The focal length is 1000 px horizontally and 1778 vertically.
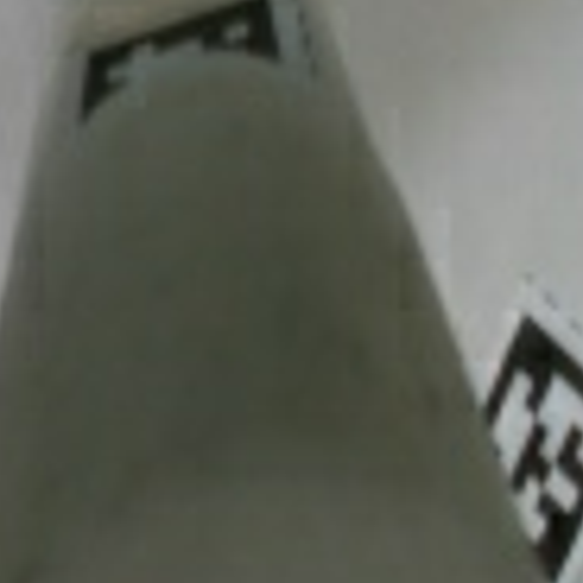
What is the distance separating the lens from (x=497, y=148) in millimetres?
150

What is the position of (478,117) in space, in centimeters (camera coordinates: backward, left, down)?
(-14.9, -2.7, -1.4)

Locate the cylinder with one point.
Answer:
[212,339]

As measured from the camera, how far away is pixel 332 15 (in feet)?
0.47

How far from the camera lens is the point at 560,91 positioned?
150 millimetres

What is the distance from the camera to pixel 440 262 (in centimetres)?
15.3

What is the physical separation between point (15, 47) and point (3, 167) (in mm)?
10

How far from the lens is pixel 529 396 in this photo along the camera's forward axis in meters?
0.16

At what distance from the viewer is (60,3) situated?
130mm

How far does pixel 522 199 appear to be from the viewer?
153mm

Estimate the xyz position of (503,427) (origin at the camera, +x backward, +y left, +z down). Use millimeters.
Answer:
(-161, -32, 11)

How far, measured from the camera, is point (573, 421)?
0.16m
